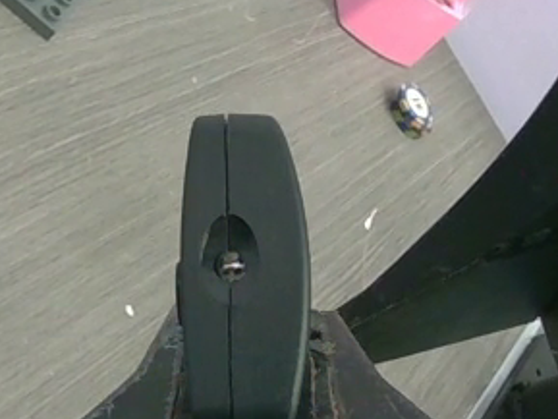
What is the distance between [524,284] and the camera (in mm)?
204

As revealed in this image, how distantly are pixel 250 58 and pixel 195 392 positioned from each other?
0.501 metres

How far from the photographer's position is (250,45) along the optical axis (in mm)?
586

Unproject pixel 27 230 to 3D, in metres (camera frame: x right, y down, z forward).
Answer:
(-0.119, 0.010, 0.397)

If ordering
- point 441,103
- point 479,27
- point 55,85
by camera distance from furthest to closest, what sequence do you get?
point 479,27
point 441,103
point 55,85

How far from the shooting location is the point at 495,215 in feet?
0.606

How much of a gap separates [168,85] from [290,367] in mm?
431

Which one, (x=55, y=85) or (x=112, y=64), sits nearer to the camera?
(x=55, y=85)

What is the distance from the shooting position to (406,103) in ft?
2.240

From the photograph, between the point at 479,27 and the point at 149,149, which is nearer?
the point at 149,149

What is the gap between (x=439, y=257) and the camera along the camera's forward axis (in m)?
0.194

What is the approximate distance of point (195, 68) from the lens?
0.535 m

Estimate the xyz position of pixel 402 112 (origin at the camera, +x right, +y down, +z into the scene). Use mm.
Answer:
(101, -79, 683)

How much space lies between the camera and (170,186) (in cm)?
47.5

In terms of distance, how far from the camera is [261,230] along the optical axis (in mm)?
94

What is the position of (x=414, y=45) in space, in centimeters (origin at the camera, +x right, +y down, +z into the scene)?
(11.6, -14.0, 71.3)

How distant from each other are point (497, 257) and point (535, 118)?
33 mm

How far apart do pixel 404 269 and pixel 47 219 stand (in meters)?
0.252

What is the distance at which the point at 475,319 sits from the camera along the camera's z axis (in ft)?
0.710

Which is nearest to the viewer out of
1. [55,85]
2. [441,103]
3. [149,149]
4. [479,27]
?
[55,85]

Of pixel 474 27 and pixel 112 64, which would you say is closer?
pixel 112 64

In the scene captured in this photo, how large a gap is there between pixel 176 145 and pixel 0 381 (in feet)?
0.609
